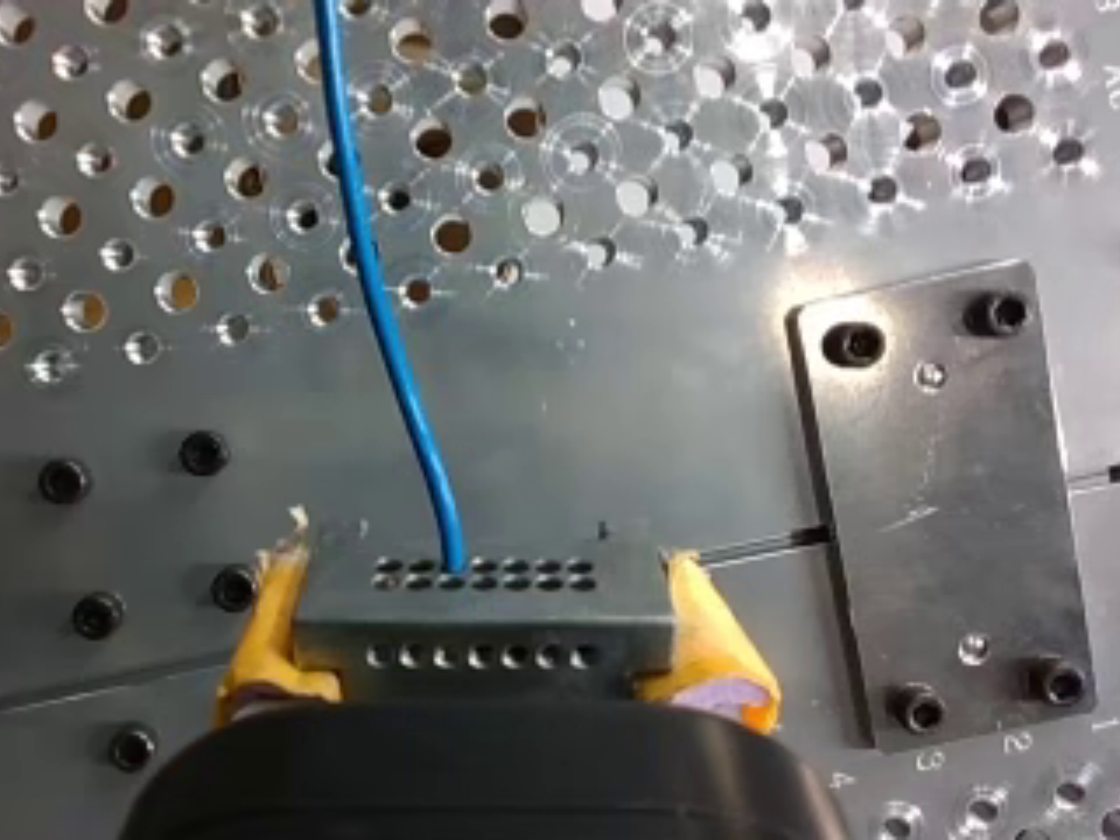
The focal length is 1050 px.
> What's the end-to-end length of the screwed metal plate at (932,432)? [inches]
3.9 inches.
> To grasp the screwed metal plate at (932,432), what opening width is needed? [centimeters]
4.9 centimeters.
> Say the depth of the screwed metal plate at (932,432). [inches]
8.8 inches.
